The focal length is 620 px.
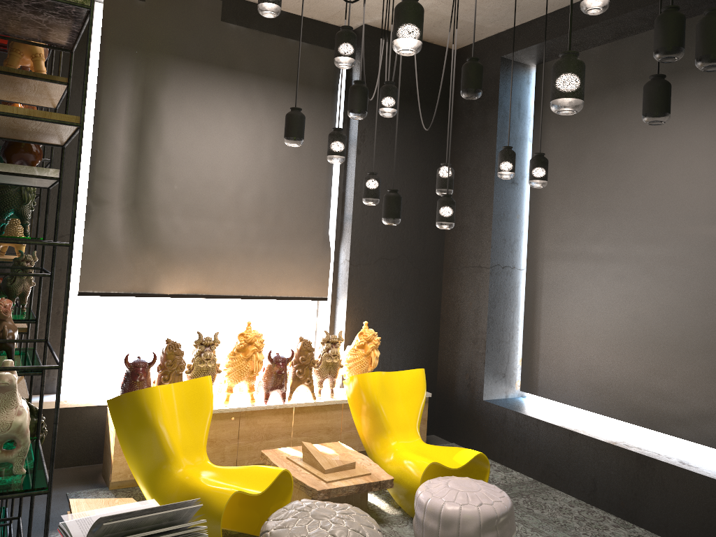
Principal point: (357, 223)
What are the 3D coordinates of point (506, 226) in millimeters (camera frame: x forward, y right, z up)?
(5830, 1401, -30)

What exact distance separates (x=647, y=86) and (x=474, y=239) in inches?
122

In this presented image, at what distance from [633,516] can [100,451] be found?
13.0ft

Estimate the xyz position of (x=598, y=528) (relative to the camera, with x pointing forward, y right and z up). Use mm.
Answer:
(4186, 1626, -2061)

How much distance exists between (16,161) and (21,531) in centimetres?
142

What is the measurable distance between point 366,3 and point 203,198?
2.20 meters

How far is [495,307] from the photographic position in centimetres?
575

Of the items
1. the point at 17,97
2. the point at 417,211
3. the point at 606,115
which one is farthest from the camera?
the point at 417,211

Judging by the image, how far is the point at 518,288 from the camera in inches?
232

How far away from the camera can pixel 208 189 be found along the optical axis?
208 inches

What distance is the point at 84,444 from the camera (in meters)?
4.77

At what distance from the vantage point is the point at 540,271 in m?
5.75

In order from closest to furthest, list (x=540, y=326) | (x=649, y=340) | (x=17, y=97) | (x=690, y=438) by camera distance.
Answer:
(x=17, y=97) < (x=690, y=438) < (x=649, y=340) < (x=540, y=326)

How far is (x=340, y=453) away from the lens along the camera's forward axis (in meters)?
4.48

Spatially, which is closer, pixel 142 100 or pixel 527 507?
pixel 527 507

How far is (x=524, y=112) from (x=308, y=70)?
211 centimetres

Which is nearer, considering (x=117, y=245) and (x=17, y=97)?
(x=17, y=97)

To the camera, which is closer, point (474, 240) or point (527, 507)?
point (527, 507)

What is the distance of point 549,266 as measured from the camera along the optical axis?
5.67 m

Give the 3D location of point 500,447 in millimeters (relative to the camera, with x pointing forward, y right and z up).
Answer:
(5416, 1252, -1963)

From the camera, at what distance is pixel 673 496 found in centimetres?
406

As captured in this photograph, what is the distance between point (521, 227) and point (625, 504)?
8.27 feet

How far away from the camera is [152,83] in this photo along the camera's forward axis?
16.6 feet
